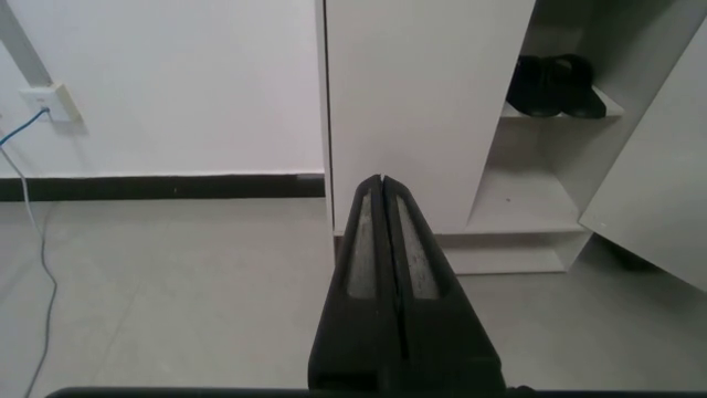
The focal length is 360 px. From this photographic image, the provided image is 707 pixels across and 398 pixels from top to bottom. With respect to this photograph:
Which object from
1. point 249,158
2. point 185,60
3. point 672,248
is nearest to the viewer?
point 672,248

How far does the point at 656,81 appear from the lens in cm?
52.3

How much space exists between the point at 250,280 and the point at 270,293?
0.06 meters

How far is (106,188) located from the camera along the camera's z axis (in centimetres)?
89.4

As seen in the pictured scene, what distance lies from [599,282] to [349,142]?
652 mm

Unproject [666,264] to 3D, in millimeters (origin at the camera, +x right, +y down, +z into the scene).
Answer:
(531, 100, 601)

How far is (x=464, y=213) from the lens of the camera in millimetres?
650

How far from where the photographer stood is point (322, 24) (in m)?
0.41

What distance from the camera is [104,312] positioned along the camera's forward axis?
713mm

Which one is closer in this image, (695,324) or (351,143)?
(351,143)

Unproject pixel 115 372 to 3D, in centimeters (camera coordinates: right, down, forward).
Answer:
(-41.8, 29.5, 63.5)

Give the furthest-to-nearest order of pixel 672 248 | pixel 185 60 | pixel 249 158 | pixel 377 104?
1. pixel 249 158
2. pixel 185 60
3. pixel 672 248
4. pixel 377 104

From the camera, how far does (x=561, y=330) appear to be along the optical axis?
2.296ft

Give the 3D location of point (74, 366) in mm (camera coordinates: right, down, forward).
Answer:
(-496, 288, 641)

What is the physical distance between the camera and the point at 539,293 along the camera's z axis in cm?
75.6

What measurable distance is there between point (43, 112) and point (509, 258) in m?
1.03

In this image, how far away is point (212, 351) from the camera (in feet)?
2.17

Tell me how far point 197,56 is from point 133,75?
0.466 ft

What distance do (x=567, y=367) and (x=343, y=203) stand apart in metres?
0.50

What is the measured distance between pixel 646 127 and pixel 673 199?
0.408 feet

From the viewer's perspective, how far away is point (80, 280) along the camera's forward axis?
766 mm

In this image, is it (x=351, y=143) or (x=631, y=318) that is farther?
(x=631, y=318)
